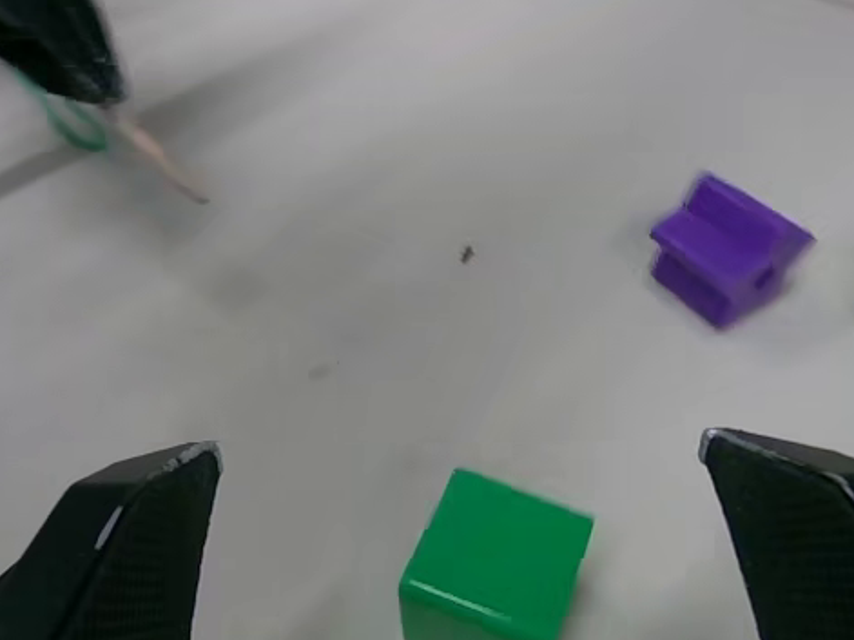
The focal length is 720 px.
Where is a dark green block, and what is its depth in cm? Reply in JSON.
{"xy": [490, 577], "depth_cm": 12.8}
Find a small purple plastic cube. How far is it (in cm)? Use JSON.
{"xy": [727, 254], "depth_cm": 18.6}
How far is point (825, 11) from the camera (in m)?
0.317
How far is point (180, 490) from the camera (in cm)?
8.7
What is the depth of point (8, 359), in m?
0.206
